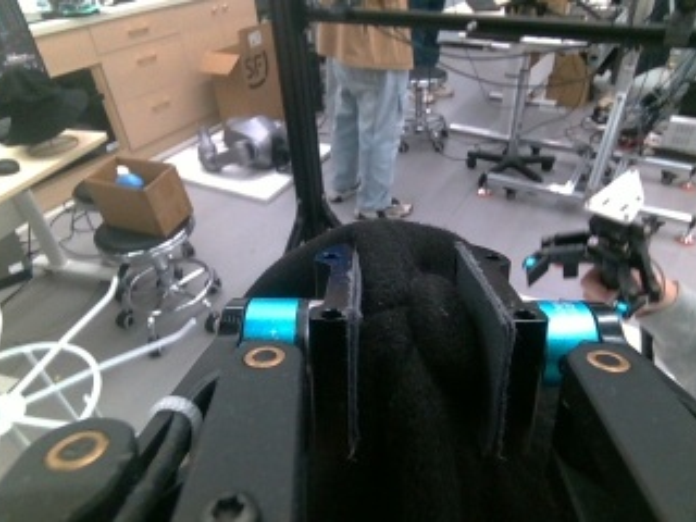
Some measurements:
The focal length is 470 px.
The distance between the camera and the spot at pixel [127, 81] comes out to 2.73 meters.
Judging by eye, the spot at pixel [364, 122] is 2.04 meters from the camera.
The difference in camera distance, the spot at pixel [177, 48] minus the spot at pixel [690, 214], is 0.94 meters.
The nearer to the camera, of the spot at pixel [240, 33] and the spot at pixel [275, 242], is the spot at pixel [275, 242].
